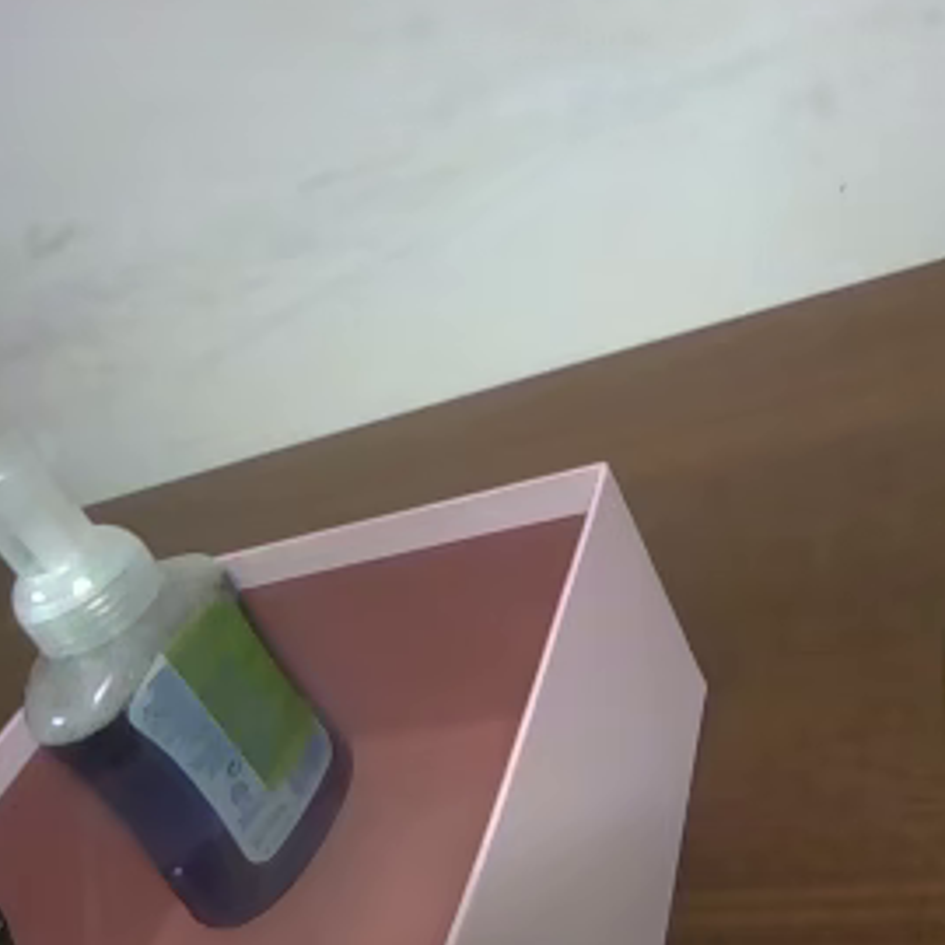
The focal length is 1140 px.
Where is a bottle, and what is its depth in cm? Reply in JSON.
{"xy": [169, 712], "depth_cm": 34.4}
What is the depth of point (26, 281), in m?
0.707
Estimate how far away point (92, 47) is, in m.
0.608
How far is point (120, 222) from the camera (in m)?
0.670
